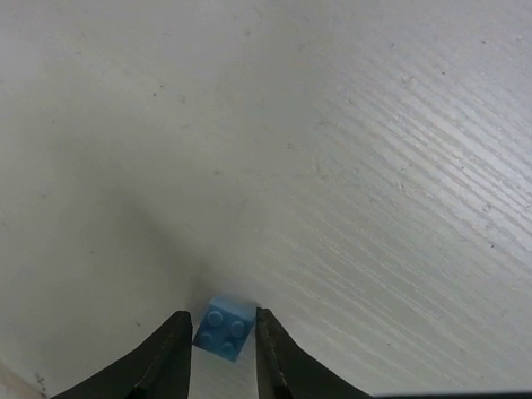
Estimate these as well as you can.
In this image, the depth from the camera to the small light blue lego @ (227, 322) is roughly 15cm.
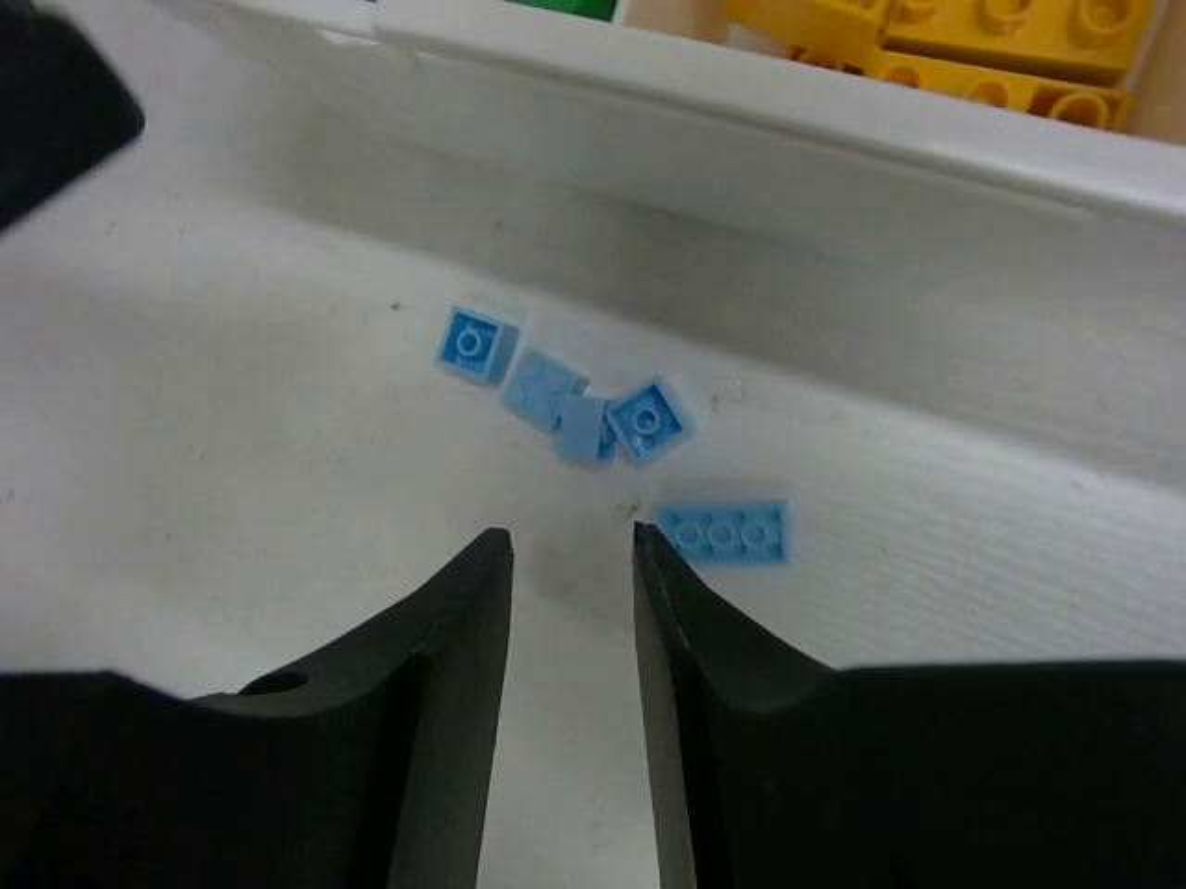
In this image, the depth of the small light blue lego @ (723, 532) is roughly 18cm.
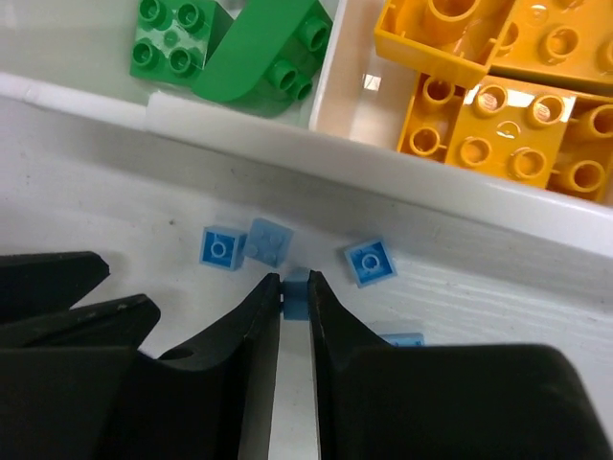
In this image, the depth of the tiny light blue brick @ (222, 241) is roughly 16cm.
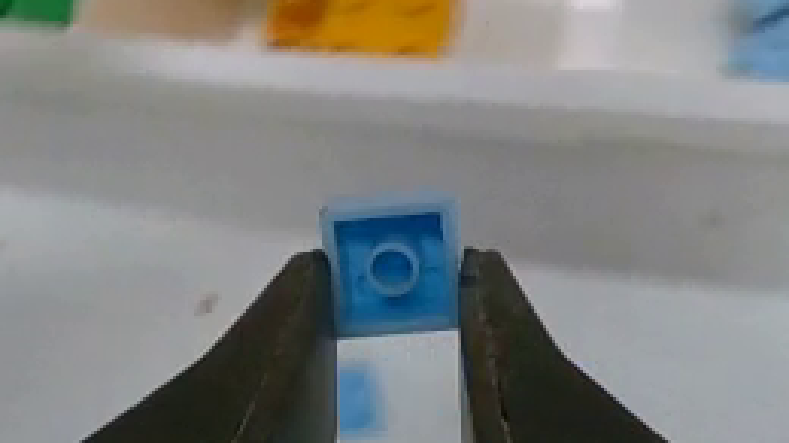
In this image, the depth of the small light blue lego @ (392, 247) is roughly 14cm.
